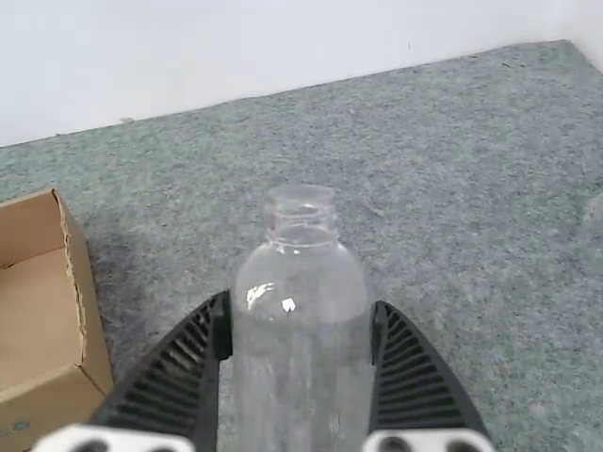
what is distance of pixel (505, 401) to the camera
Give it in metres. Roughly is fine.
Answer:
Looks like 0.24 metres.
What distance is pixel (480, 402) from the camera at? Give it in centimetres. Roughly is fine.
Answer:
It's 24 centimetres away.
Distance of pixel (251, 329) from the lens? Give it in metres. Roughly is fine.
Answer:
Maybe 0.13 metres.
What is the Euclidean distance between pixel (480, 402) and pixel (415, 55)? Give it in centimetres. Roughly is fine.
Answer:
I'd say 42 centimetres.
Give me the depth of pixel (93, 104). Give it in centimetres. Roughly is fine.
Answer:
Close to 45 centimetres.
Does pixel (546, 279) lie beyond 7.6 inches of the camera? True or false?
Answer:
True.
